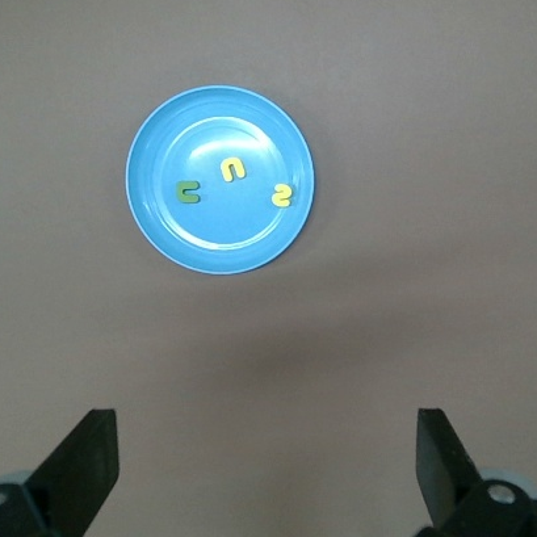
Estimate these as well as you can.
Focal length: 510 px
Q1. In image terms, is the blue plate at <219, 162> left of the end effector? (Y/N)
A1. Y

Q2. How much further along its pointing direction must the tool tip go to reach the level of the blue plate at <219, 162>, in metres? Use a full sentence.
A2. Depth-wise, along the approach, the blue plate at <219, 162> lies in front of the fingers by 0.393 metres.

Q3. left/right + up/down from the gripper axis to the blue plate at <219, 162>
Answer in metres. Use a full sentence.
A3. To line the gripper up with the blue plate at <219, 162> in its own frame, it should move 0.077 metres left and 0.099 metres up.

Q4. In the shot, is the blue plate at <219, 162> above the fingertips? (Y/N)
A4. Y.

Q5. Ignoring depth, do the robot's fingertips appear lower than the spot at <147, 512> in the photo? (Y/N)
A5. N.

